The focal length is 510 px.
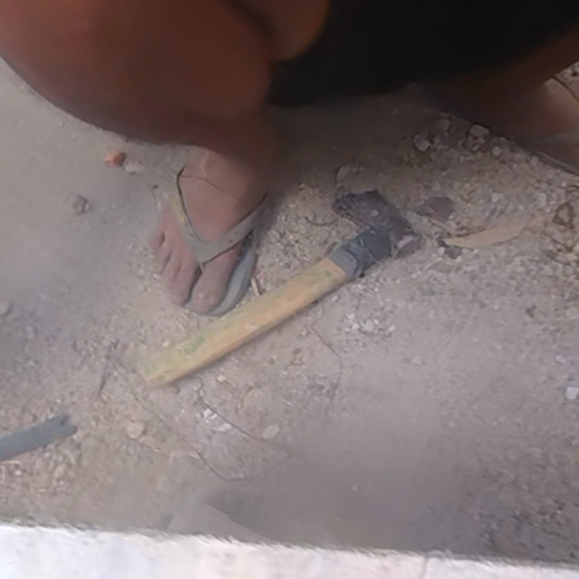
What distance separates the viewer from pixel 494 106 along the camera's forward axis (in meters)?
0.631

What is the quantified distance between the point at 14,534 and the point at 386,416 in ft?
1.189

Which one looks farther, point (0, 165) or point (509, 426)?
point (0, 165)

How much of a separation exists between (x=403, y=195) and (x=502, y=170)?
0.129 m

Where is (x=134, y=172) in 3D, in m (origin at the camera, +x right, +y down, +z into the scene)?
(-0.183, -0.138, 0.605)

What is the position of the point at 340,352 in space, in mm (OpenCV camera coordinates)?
(52, 64, 525)

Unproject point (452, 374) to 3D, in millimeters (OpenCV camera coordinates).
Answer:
(166, 87, 522)

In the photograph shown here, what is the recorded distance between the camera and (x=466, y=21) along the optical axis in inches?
20.22

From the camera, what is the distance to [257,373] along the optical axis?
20.74 inches

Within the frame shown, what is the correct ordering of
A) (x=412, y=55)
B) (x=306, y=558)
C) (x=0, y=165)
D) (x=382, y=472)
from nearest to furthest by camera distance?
(x=306, y=558) < (x=382, y=472) < (x=412, y=55) < (x=0, y=165)

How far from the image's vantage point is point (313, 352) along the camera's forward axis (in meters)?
0.527

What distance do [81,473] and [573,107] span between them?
0.671m

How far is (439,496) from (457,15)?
0.472m

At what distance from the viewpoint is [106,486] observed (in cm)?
49.6

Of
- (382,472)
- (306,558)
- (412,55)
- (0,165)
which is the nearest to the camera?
(306,558)

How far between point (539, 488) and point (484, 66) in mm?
417

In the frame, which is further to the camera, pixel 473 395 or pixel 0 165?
pixel 0 165

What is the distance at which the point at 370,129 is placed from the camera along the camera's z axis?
628 mm

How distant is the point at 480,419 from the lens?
51.2 centimetres

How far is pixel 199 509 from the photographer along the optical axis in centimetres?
48.8

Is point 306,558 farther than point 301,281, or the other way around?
point 301,281

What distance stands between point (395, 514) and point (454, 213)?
12.92 inches

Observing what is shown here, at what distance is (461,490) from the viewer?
1.620 feet
